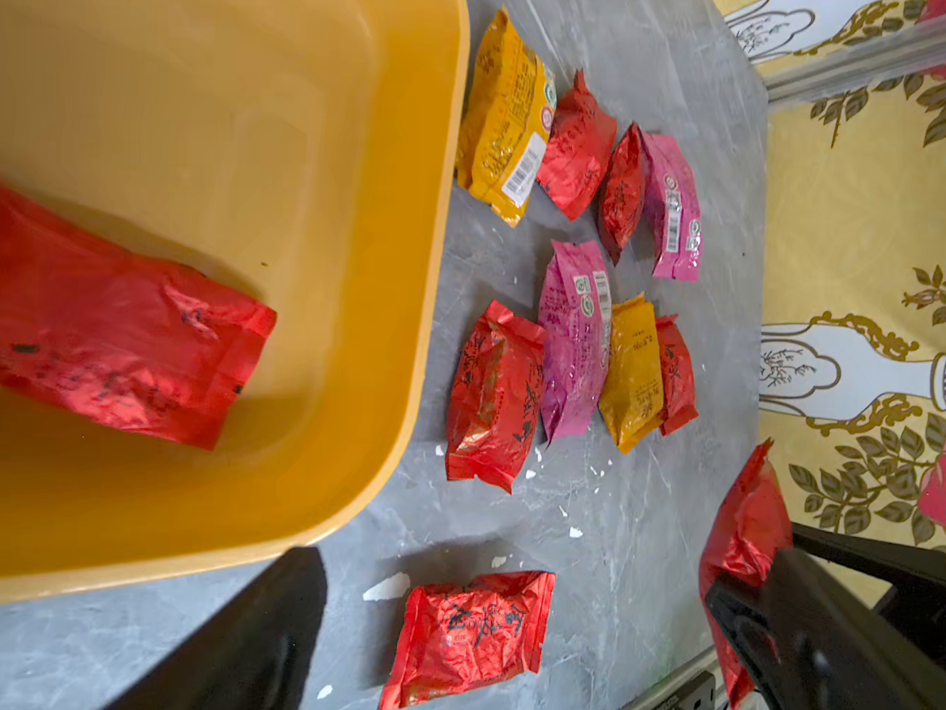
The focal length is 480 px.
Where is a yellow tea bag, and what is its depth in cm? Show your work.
Position in the image: (631, 399)
Endpoints: (631, 300), (631, 449)
Size in pixels = 449 - 300 = 149 px
Real size ≈ 11.3 cm
Depth = focal length * real size / size in pixels = 480 * 11.3 / 149 = 36.4 cm
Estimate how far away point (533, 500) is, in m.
0.33
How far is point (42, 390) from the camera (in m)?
0.14
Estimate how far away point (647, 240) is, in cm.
45.6
